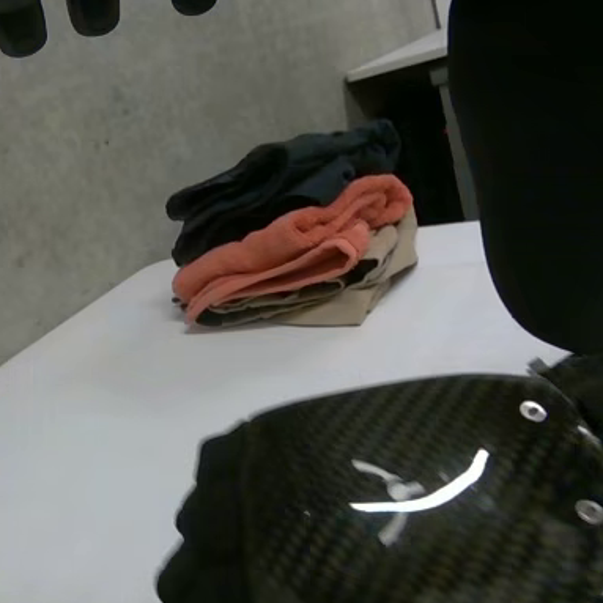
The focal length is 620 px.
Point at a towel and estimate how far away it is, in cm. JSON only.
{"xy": [309, 246], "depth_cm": 56.1}
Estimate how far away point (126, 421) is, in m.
0.531
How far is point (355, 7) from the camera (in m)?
1.876
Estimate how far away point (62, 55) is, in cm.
91.8
